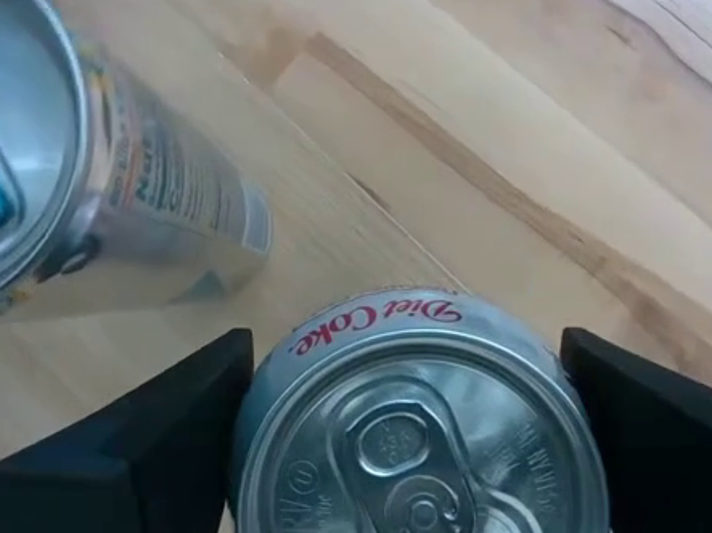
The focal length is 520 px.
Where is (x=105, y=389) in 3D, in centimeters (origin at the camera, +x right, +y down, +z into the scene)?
(-9.6, 4.7, 20.1)

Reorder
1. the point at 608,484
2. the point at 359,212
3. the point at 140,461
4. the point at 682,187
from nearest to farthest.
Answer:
the point at 140,461 → the point at 608,484 → the point at 359,212 → the point at 682,187

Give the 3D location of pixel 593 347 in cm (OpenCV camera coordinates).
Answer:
(4.3, 1.5, 9.4)

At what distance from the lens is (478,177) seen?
248 millimetres

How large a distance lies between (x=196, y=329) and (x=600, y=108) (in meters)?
0.209

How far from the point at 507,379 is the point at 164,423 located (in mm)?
50

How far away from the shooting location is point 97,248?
78 millimetres

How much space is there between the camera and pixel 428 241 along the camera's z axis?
0.813ft

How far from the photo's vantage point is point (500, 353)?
0.080m

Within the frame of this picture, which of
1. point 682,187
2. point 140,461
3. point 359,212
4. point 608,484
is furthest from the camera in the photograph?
point 682,187

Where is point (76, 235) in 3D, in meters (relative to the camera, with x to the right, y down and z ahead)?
(-0.038, -0.004, 0.071)

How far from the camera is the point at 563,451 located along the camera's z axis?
0.262 feet

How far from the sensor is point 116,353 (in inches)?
7.96

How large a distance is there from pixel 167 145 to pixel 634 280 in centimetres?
22.4

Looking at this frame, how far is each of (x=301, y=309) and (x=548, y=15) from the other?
18.5cm

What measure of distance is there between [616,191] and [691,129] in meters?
0.048

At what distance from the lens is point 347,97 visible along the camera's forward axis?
251 millimetres

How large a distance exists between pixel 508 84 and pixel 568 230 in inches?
2.96

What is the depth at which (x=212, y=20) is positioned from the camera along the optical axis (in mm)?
254

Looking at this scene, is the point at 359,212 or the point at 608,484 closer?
the point at 608,484

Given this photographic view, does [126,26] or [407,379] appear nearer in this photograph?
[407,379]

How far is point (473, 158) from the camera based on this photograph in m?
0.248

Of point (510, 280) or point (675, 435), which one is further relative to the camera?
point (510, 280)
